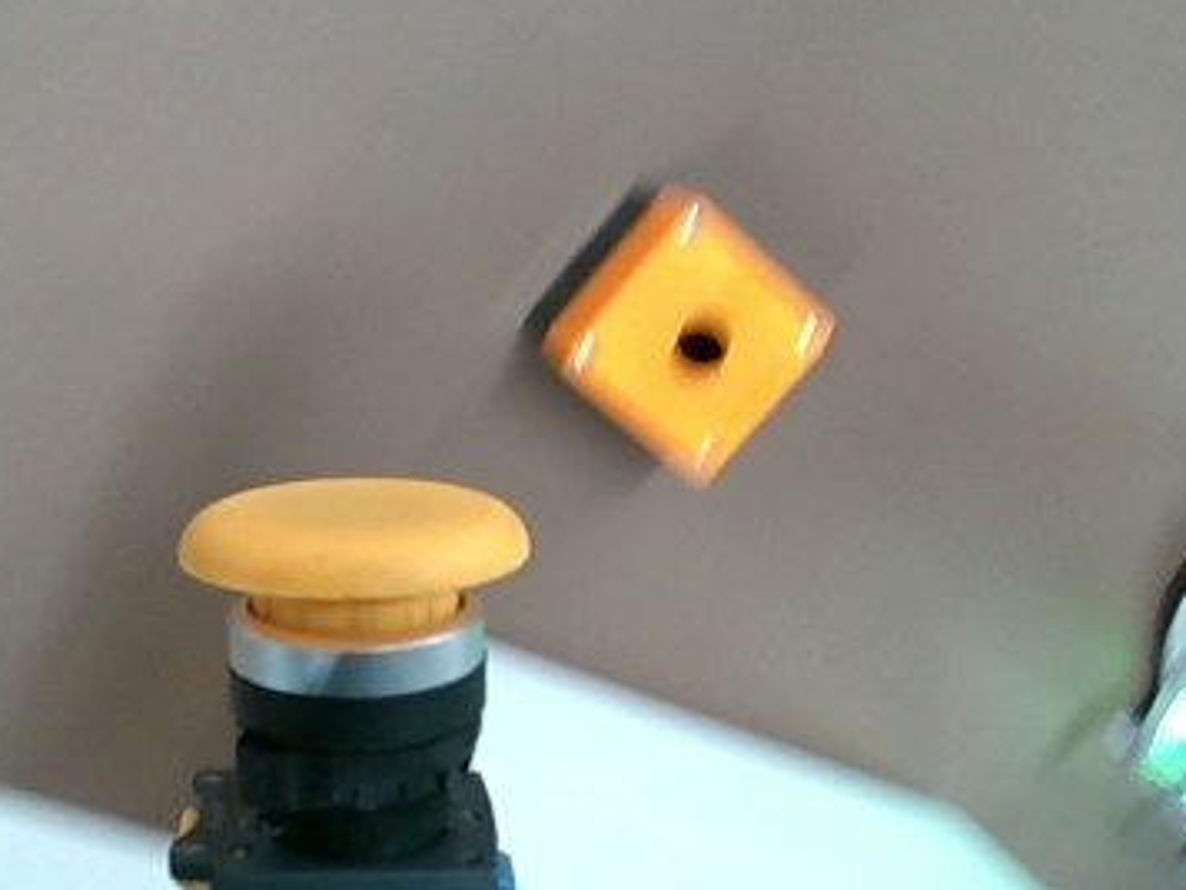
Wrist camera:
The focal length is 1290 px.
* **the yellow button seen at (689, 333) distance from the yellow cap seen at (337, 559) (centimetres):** 36
